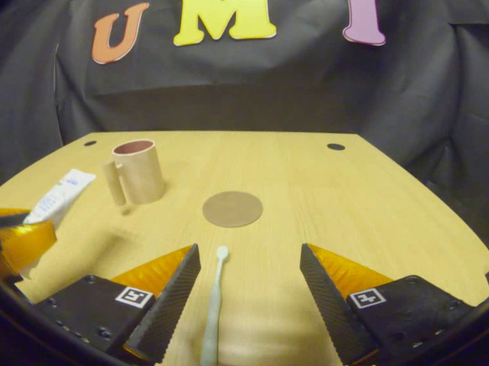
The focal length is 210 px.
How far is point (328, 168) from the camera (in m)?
0.422
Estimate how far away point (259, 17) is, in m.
0.521
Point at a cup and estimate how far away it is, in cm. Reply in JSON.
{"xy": [137, 172], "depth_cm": 27.4}
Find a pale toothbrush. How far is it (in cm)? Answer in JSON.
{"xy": [213, 303], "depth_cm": 14.4}
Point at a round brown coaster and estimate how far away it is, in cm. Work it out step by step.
Position in the image: (232, 208)
Edge pixels: (202, 209), (262, 209)
Span in pixels = 262 - 202 = 60 px
Actual span ≈ 8.9 cm
Distance = focal length * actual span / span in pixels = 210 * 8.9 / 60 = 31.1 cm
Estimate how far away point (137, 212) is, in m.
0.276
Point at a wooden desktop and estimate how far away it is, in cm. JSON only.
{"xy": [369, 203], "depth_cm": 29.6}
